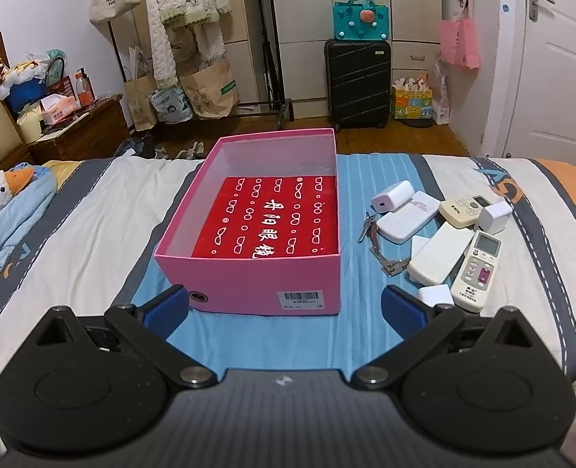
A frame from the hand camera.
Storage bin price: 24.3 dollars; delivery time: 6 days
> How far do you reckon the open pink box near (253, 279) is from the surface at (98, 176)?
~680mm.
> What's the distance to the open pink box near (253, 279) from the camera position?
~329mm.
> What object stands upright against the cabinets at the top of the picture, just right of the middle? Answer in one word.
Suitcase
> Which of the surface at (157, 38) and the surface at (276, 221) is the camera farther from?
The surface at (157, 38).
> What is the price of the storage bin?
The storage bin costs 24.3 dollars.
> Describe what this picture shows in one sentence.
A black gripper reaches over a bed with a blue and striped cover, where an open pink box lined in red sits beside a scatter of mostly white gadgets and cables, with bags and cabinets in the background.
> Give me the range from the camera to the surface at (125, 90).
~1546mm.
